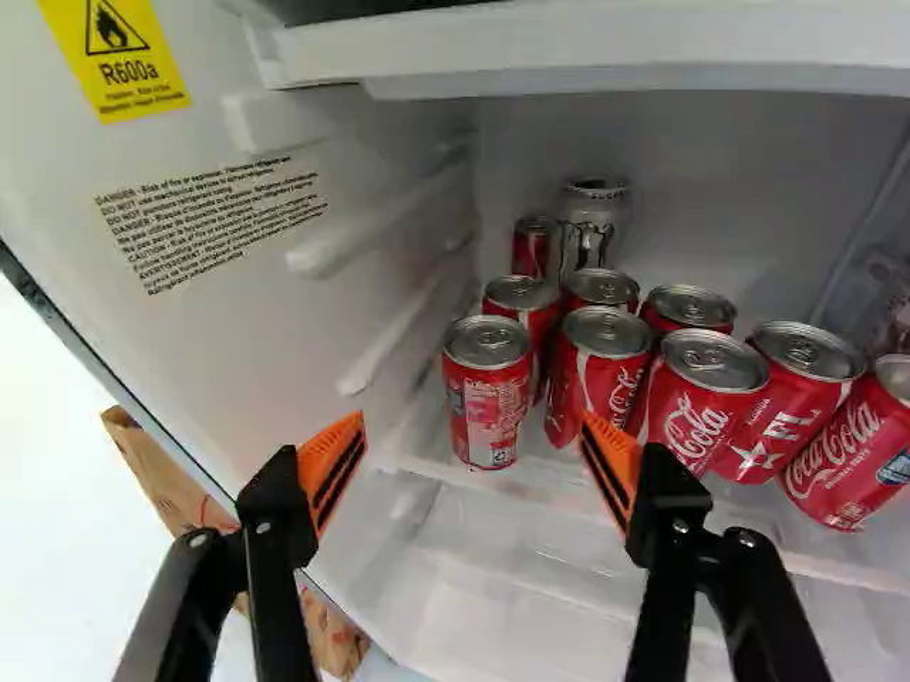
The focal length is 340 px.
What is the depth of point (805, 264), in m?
0.323
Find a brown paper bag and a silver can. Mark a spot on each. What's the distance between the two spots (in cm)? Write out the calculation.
Brown paper bag: pixel (185, 505), depth ≈ 44.7 cm
Silver can: pixel (592, 213), depth ≈ 27.8 cm
Offset in the image plane ≈ 57.6 cm
Depth offset = 44.7 − 27.8 = 16.9 cm
Straight-line distance = √(offset in the image plane² + depth offset²) = √(57.6² + 16.9²) = 60.0 cm
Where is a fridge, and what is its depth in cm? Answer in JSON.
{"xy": [253, 237], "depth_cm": 13.5}
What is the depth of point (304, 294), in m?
0.167
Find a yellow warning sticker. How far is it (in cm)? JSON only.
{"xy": [111, 39], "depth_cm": 8.3}
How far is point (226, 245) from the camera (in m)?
0.126
